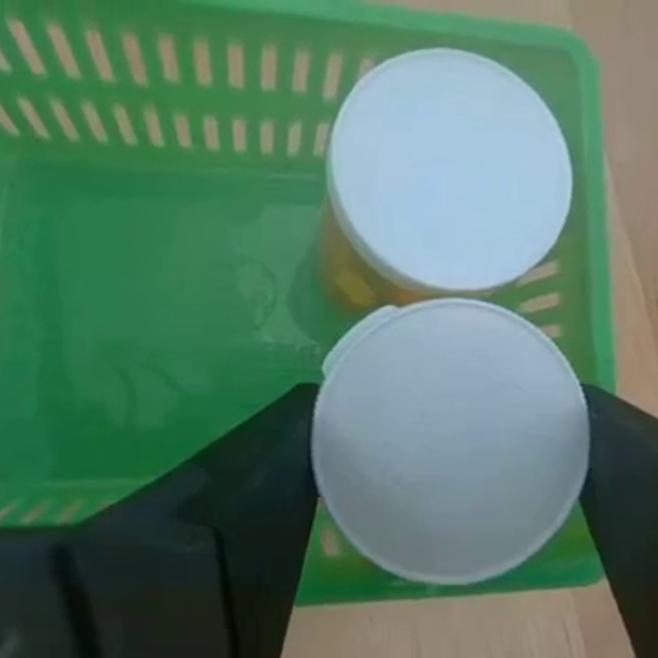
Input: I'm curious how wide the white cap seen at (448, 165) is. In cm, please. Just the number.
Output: 4.4
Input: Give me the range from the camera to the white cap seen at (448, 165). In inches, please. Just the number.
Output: 4.1
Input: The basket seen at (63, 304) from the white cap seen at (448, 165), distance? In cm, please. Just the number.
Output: 10.5
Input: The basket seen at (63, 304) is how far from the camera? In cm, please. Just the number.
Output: 15.0
